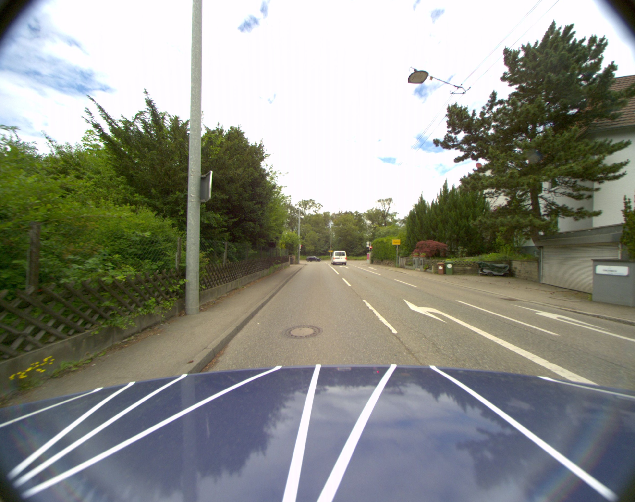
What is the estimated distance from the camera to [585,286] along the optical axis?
8872 millimetres

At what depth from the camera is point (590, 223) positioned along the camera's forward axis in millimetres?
11285

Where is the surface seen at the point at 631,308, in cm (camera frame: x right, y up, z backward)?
(914, -160, -651)

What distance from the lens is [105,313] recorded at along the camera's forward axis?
3.21 m

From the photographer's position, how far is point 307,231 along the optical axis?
7655cm

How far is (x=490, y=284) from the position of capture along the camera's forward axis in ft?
41.2

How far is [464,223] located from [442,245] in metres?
2.94

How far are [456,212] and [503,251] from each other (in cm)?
610

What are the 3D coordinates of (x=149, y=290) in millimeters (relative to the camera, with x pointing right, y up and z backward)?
(-3081, -671, -4070)

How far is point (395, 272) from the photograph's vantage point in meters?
21.5

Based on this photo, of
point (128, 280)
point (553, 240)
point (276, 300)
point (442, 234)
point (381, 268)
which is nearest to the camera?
point (128, 280)

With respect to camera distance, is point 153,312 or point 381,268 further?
point 381,268

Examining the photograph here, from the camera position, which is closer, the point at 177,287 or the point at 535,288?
the point at 177,287

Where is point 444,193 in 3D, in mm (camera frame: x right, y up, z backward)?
(12936, 6138, -22891)

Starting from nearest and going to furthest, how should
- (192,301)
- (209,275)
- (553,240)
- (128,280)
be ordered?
(128,280) < (192,301) < (209,275) < (553,240)

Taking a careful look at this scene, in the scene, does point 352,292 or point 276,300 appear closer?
point 276,300

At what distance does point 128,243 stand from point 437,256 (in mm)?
25957

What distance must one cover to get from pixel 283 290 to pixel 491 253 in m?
21.7

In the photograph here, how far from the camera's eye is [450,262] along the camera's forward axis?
18842mm

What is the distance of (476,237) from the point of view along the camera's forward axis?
21.2m

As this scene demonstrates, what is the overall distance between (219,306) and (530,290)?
13.3 metres

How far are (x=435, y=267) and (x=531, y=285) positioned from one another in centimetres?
630

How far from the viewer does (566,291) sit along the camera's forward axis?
32.8 ft
